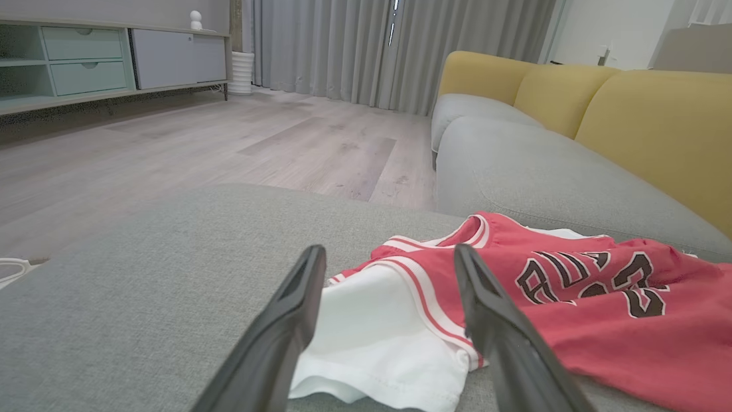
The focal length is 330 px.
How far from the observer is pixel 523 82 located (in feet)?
7.864

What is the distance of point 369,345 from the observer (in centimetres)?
20.2

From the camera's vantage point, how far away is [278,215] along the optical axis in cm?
36.6

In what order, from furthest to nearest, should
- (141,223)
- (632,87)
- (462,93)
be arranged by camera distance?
(462,93) → (632,87) → (141,223)

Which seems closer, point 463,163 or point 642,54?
point 463,163

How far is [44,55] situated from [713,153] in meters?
2.364

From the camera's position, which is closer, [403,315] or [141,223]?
[403,315]

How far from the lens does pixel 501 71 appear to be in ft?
8.172

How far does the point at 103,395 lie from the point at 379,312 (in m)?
0.157

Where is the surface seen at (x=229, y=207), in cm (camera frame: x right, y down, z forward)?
(-15.4, 0.3, 37.9)

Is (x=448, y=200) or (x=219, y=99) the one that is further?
(x=219, y=99)

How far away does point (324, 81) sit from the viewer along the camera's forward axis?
142.16 inches

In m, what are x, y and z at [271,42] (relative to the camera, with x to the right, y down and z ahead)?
(-0.979, -1.694, 3.539)

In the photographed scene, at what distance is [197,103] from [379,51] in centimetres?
183.4

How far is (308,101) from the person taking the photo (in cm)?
331.2

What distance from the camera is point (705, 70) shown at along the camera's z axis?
1158mm

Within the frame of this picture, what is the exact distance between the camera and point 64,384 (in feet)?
0.563

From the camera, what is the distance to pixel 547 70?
6.663ft

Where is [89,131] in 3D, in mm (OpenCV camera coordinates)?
(-1378, -373, 1687)

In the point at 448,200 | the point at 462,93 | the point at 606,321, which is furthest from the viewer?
the point at 462,93

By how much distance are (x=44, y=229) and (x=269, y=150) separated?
3.223 ft

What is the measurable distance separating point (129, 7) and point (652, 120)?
281.8 cm

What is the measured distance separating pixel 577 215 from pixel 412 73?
3163 mm
